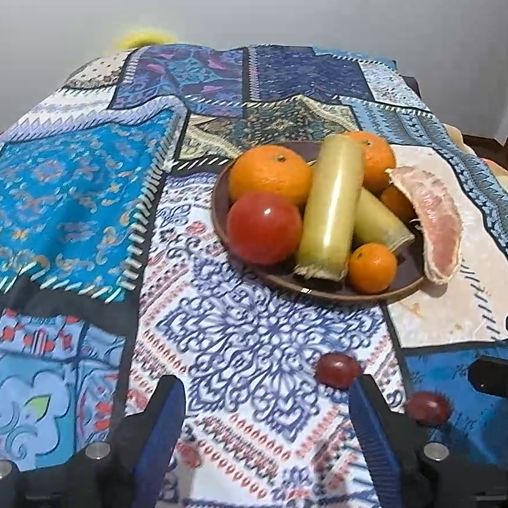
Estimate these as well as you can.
1. In a horizontally mirrored copy of this shot, the small orange at (x=371, y=265) sits on which side of the red tomato at (x=262, y=221), right or left?
A) right B) left
B
2. Suppose the picture is mirrored left-to-right. Is the red tomato at (x=262, y=221) then to the left or right of the small orange at (x=371, y=265)?
A) left B) right
B
